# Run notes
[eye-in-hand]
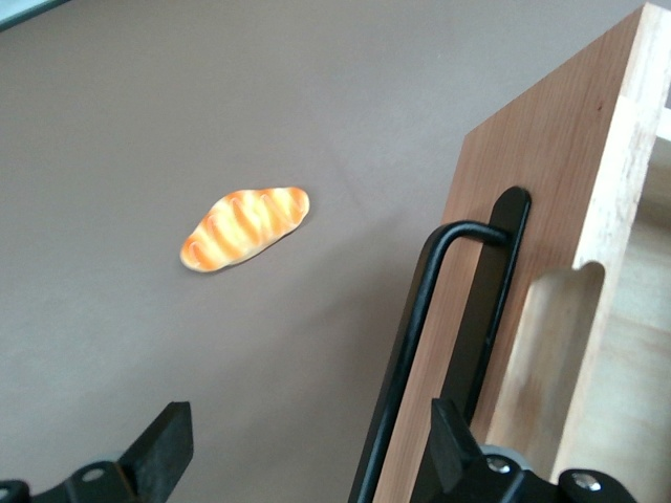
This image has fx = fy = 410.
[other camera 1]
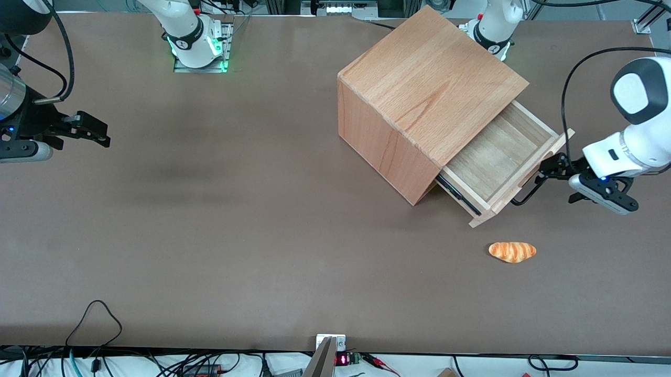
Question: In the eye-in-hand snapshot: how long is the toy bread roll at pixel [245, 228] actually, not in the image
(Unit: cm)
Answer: 13.3 centimeters, roughly.

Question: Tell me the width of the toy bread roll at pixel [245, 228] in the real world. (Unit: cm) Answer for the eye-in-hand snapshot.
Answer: About 6.2 centimeters.

